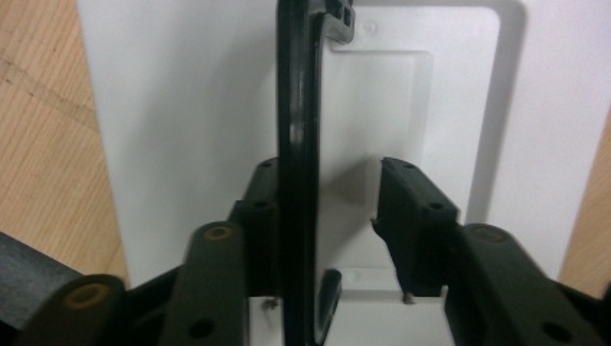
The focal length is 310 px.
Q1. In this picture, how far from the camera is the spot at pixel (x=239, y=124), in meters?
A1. Around 0.115m.

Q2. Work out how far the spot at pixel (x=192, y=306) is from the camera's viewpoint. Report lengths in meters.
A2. 0.052m, roughly.

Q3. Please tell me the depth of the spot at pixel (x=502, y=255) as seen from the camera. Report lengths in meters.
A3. That's 0.062m.

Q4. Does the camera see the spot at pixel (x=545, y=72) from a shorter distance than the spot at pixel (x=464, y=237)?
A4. no

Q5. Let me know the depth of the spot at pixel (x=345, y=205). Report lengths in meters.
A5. I'd say 0.123m.

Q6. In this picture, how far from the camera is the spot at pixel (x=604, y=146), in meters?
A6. It's roughly 0.130m from the lens.

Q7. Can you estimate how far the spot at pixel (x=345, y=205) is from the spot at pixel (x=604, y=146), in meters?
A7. Around 0.113m, point to point.

